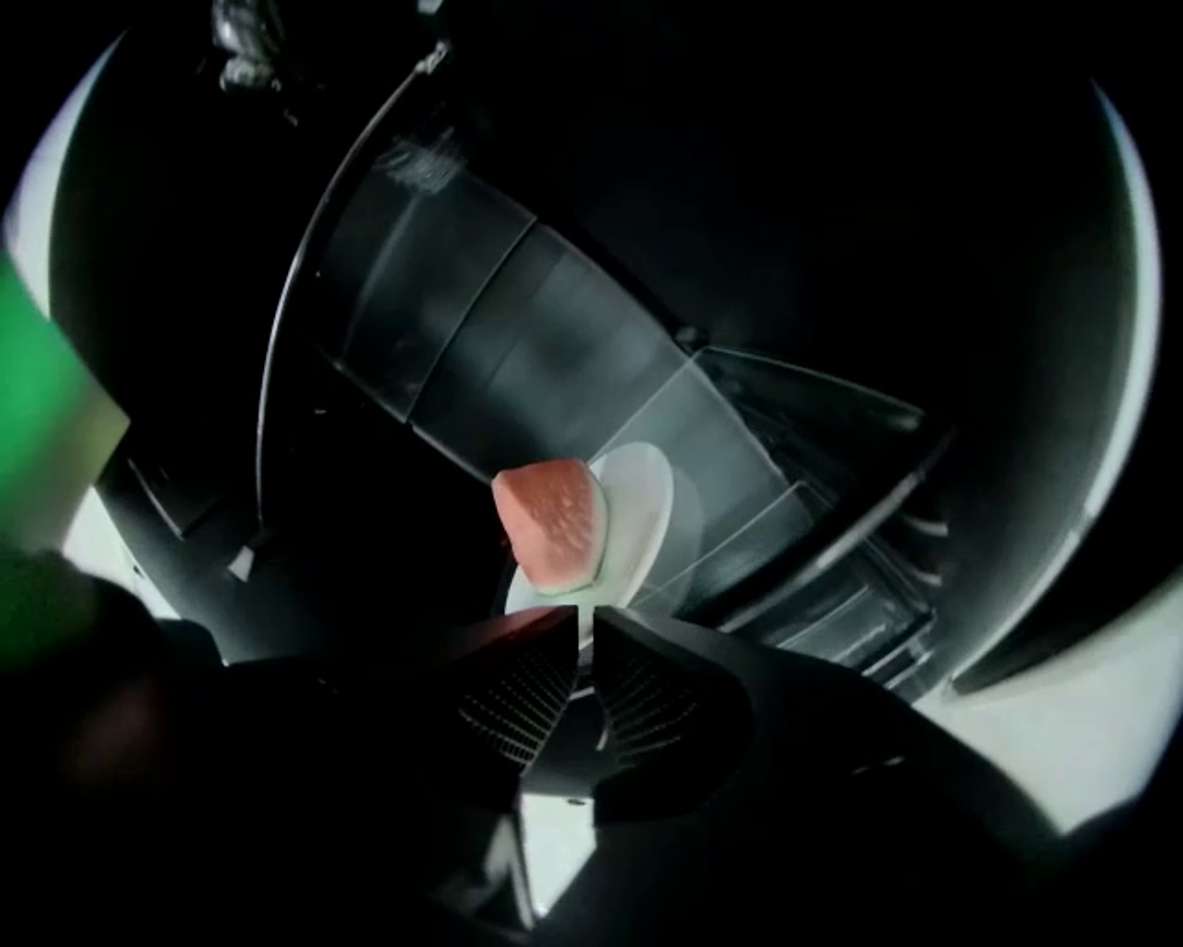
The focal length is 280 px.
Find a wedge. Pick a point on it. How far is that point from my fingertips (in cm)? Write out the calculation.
Where the fingertips would meet: pixel (573, 602), depth ≈ 10.7 cm
Wedge: pixel (549, 518), depth ≈ 14.9 cm
Forward = object depth - fingertip depth = 14.9 - 10.7 = 4.2 cm
Right of the fingertips ≈ -1.5 cm
Down from the fingertips ≈ -2.7 cm
Distance = √(forward² + right² + down²) = √(4.2² + (-1.5)² + (-2.7)²) = 5.2 cm
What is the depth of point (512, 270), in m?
0.231
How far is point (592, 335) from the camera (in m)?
0.263
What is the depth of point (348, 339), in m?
0.253
